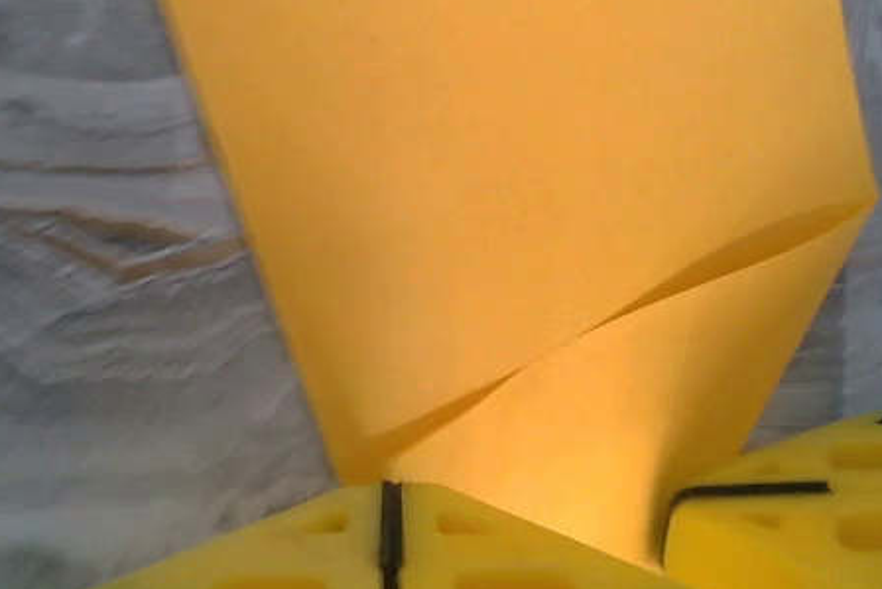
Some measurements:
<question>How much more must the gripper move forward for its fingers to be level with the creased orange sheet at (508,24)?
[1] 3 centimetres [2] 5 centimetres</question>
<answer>1</answer>
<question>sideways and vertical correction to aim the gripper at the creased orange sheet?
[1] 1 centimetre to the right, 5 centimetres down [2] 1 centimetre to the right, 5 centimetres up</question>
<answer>2</answer>
